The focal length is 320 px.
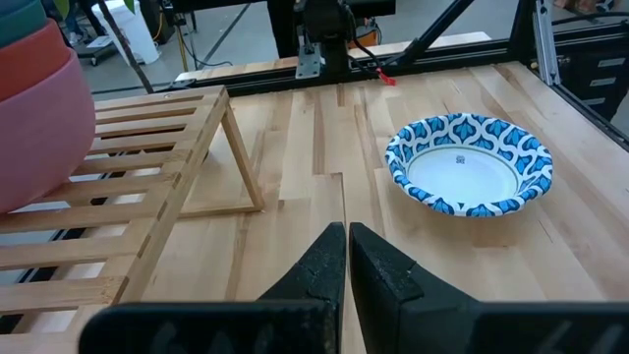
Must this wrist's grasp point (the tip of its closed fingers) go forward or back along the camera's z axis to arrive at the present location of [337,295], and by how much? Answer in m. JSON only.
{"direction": "back", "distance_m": 0.048}

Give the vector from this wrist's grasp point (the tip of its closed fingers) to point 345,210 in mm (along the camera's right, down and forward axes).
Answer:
(25, 19, 287)

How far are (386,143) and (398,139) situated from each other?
2.39 inches

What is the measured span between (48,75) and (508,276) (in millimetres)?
394

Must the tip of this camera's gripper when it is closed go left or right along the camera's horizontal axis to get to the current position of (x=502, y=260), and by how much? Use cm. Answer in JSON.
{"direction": "right", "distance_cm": 17.6}

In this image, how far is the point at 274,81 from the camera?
68.1 cm

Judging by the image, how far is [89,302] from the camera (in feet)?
0.490

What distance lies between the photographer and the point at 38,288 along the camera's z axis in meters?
0.159

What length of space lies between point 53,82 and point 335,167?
334 millimetres

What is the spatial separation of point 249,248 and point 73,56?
9.64 inches

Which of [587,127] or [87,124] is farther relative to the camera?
[587,127]

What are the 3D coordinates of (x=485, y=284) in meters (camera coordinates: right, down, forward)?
(0.160, 0.100, 0.302)

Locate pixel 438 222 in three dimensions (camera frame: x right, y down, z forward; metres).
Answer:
(0.139, 0.048, 0.363)

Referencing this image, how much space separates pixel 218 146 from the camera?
1.796 ft

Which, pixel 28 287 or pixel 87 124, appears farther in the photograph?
pixel 87 124

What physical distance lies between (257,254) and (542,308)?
350 millimetres

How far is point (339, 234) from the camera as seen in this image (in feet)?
0.305

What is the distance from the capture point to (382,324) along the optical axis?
68 millimetres

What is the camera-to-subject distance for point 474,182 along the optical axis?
399mm

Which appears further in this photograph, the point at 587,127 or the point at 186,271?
the point at 587,127

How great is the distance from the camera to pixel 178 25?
3.571 ft

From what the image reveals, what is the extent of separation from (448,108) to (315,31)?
10.90 inches

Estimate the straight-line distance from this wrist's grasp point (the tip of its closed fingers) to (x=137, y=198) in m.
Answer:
0.164

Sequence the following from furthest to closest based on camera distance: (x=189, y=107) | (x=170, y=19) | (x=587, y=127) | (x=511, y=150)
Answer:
(x=170, y=19), (x=587, y=127), (x=511, y=150), (x=189, y=107)

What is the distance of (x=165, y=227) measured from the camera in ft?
0.635

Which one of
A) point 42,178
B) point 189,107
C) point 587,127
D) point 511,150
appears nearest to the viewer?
point 42,178

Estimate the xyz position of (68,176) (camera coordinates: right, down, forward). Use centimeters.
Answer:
(-17.4, -0.3, 22.1)
